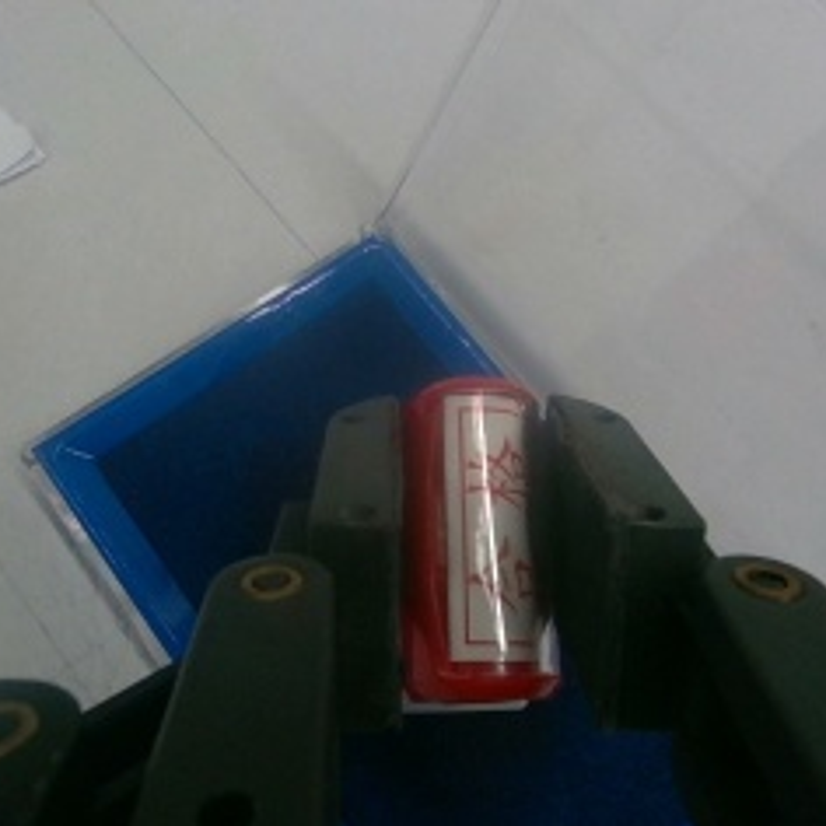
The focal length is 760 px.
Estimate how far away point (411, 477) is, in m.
0.10
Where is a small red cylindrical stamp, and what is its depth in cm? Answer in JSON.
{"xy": [474, 635], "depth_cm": 8.6}
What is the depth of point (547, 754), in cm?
13.3
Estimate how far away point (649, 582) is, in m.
0.07
